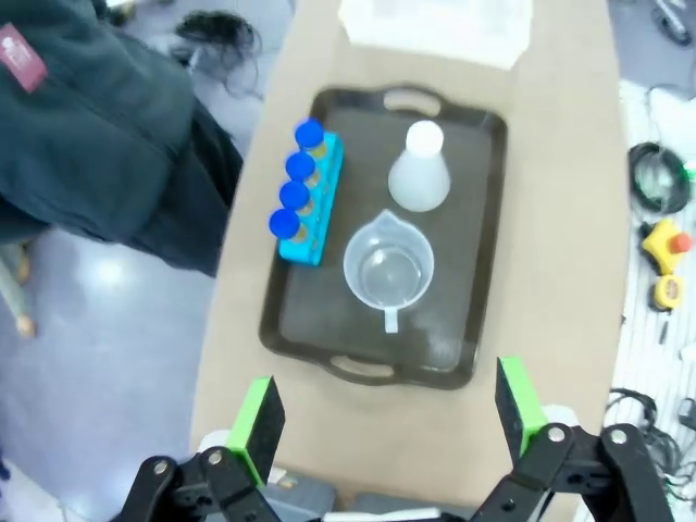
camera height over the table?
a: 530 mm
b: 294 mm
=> a
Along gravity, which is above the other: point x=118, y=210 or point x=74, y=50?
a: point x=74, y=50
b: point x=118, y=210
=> a
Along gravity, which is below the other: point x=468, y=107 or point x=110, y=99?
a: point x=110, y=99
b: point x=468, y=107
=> b
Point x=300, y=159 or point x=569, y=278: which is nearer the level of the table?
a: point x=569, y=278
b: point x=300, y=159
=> a
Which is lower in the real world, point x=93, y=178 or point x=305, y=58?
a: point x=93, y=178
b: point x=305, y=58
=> b
